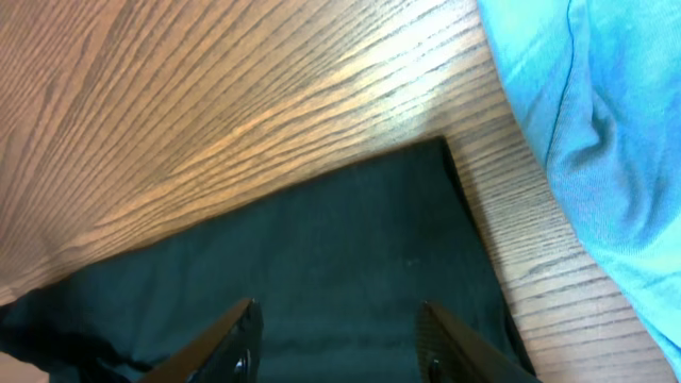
If a marble started at the light blue T-shirt @ (587,53) and rolled straight toward the left edge of the photo, would it cross the photo's centre line?
=> Yes.
If the light blue T-shirt @ (587,53) were nudged toward the picture's centre line, which way would it travel, left or right?
=> Left.
